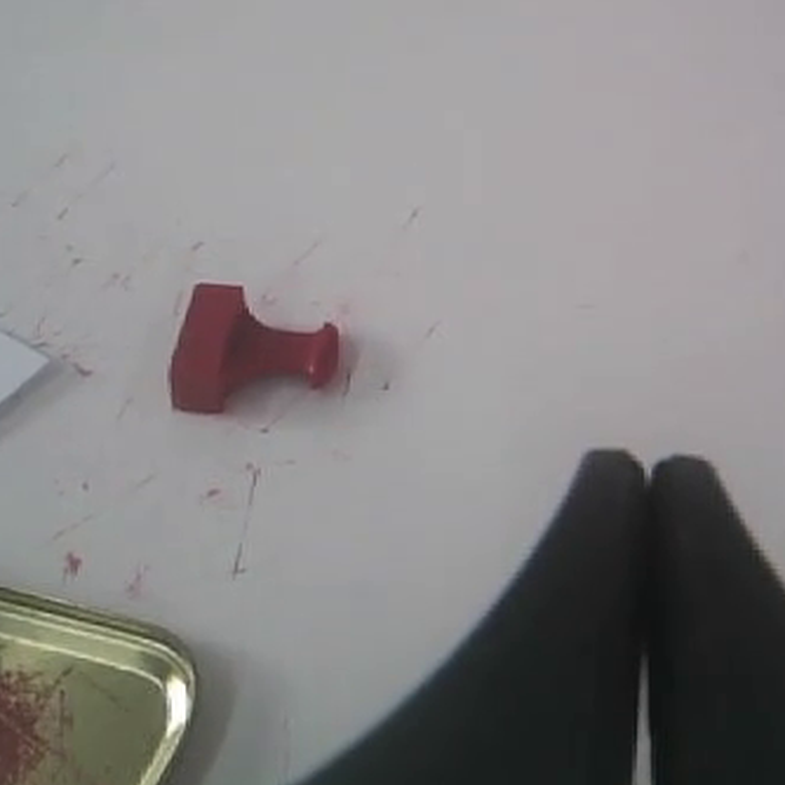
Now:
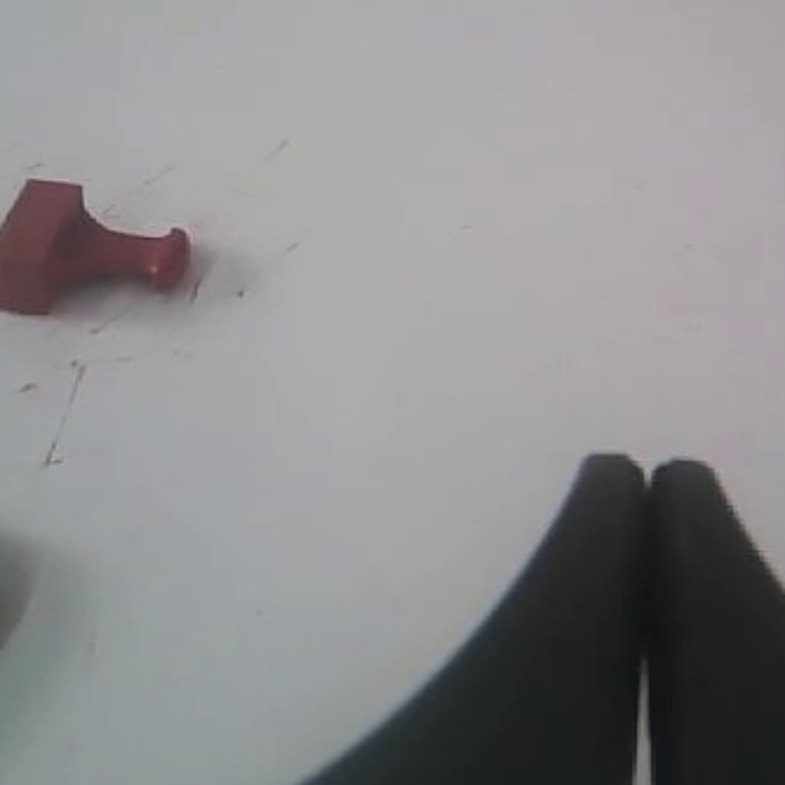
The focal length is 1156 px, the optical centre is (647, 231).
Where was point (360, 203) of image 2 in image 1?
[487, 285]
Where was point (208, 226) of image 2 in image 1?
[355, 311]
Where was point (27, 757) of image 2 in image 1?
out of view
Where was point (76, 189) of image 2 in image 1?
[238, 290]
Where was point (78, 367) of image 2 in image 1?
[253, 471]
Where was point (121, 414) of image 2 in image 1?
[293, 520]
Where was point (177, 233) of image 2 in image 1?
[329, 329]
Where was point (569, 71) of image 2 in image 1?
[676, 122]
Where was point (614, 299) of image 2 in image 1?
[723, 391]
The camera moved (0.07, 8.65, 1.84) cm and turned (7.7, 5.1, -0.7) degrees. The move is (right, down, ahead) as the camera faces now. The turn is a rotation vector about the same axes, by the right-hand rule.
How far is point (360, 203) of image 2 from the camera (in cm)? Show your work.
Match in image 1: (487, 285)
Lens distortion: small
With the camera's turn undone = (487, 285) rotated by (-7.7, -5.1, 0.7) degrees = (375, 442)
Shift in y = 442 − 203 = 239 px
Pixels from centre = 442 − 231 = 211 px
Depth = (focal length × move down − pixels from centre × move ahead) / shift = (1156 × 8.65 − 211 × 1.84) / 239 = (9999.4 − 388.24) / 239 = 9611.16 / 239 = 40.2 cm
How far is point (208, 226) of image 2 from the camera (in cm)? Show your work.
Match in image 1: (355, 311)
Lens distortion: small
With the camera's turn undone = (355, 311) rotated by (-7.7, -5.1, 0.7) degrees = (234, 470)
Shift in y = 470 − 226 = 244 px
Pixels from centre = 470 − 231 = 239 px
Depth = (focal length × move down − pixels from centre × move ahead) / shift = (1156 × 8.65 − 239 × 1.84) / 244 = (9999.4 − 439.76) / 244 = 9559.64 / 244 = 39.2 cm
